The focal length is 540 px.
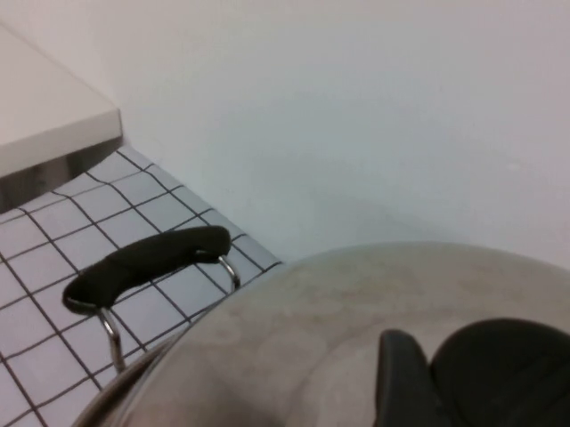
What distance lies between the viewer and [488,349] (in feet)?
0.344

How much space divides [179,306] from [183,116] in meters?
0.186

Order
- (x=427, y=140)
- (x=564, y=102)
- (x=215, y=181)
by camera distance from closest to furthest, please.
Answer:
(x=564, y=102) < (x=427, y=140) < (x=215, y=181)

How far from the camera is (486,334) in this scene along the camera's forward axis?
108 millimetres

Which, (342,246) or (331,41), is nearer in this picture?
(331,41)

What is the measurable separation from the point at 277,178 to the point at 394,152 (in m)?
0.129

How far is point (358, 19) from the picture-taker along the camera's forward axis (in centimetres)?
33.5

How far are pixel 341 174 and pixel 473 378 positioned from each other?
30.8cm

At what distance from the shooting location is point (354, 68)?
0.351 metres

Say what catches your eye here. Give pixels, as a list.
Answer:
- lid (356,338)

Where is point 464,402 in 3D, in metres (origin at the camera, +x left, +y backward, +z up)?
(-0.032, -0.097, -0.032)

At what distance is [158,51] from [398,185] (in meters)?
0.271

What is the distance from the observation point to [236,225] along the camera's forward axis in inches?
20.97

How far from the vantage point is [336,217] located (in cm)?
42.5

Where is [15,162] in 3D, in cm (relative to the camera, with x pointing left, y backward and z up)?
(27.3, -55.6, 6.4)

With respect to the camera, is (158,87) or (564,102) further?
(158,87)

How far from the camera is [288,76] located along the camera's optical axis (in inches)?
15.68

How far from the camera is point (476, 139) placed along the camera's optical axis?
310mm
